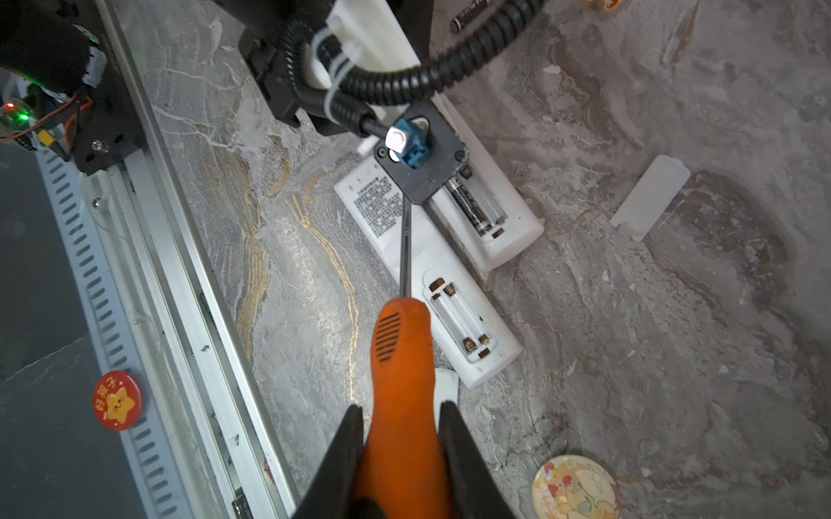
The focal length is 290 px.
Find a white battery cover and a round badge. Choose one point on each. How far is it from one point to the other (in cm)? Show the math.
White battery cover: at (649, 198), depth ≈ 21.2 cm
Round badge: at (574, 488), depth ≈ 20.4 cm
Gap in the image plane ≈ 20.2 cm
Depth gap = 21.2 − 20.4 = 0.8 cm
Straight-line distance = √(gap in the image plane² + depth gap²) = √(20.2² + 0.8²) = 20.2 cm
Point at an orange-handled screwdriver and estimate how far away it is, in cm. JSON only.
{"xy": [403, 359], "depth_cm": 8.1}
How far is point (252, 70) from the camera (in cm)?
16.6
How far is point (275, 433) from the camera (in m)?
0.245
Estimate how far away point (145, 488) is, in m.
0.255
